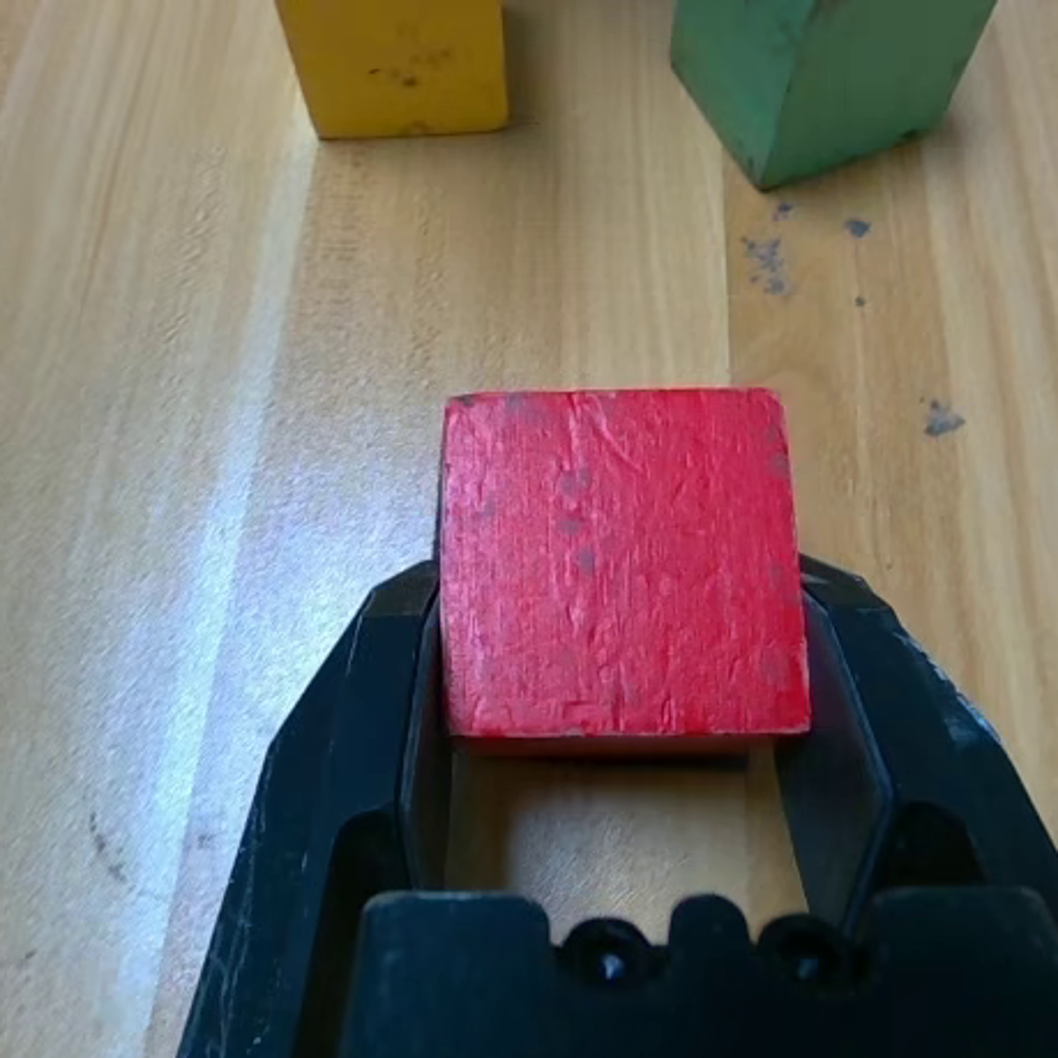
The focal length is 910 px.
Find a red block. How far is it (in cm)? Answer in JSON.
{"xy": [623, 616], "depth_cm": 10.3}
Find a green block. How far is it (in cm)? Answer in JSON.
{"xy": [807, 86], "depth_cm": 15.4}
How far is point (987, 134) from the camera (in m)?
0.178
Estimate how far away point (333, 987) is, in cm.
7.2
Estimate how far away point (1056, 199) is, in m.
0.171
